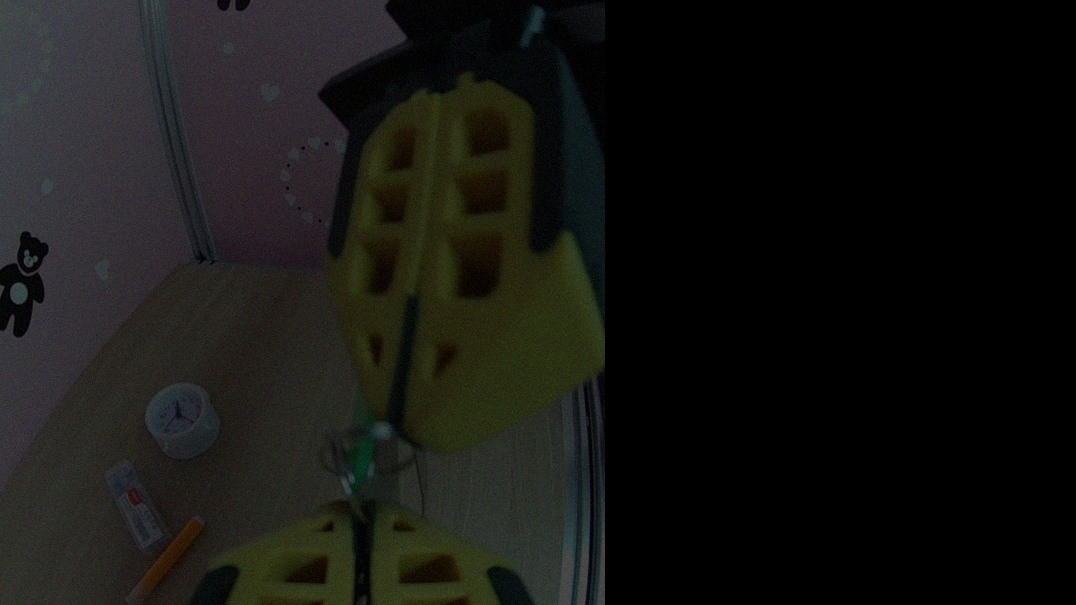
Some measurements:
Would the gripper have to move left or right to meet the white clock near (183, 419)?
left

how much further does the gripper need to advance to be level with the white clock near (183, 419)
28.1 cm

